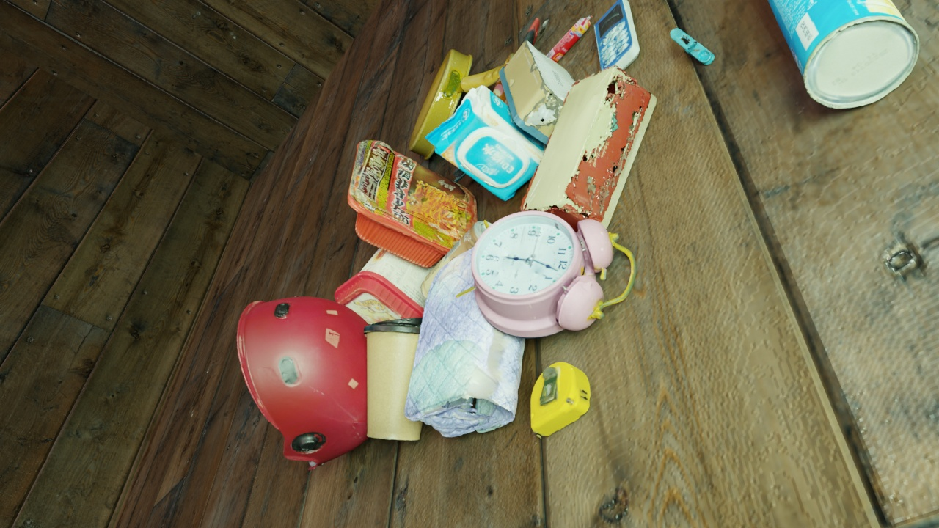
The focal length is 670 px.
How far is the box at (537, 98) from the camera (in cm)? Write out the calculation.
Edges: (500, 71), (558, 114)
Real span across the view ≈ 9.0 cm
Span in pixels = √((558 − 500)² + (114 − 71)²) = 72 px
Distance from the camera = focal length × real span ÷ span in pixels = 670 × 9.0 ÷ 72 = 83.8 cm
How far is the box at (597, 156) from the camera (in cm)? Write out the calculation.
Edges: (621, 69), (563, 218)
Real span across the view ≈ 16.6 cm
Span in pixels = √((621 − 563)² + (218 − 69)²) = 160 px
Distance from the camera = focal length × real span ÷ span in pixels = 670 × 16.6 ÷ 160 = 69.5 cm
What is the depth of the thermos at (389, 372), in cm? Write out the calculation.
Edges: (392, 320), (394, 440)
Real span across the view ≈ 13.9 cm
Span in pixels = √((394 − 392)² + (440 − 320)²) = 120 px
Distance from the camera = focal length × real span ÷ span in pixels = 670 × 13.9 ÷ 120 = 77.6 cm
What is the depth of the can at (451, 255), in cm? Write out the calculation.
Edges: (486, 220), (421, 291)
Real span across the view ≈ 11.7 cm
Span in pixels = √((486 − 421)² + (291 − 220)²) = 96 px
Distance from the camera = focal length × real span ÷ span in pixels = 670 × 11.7 ÷ 96 = 81.7 cm
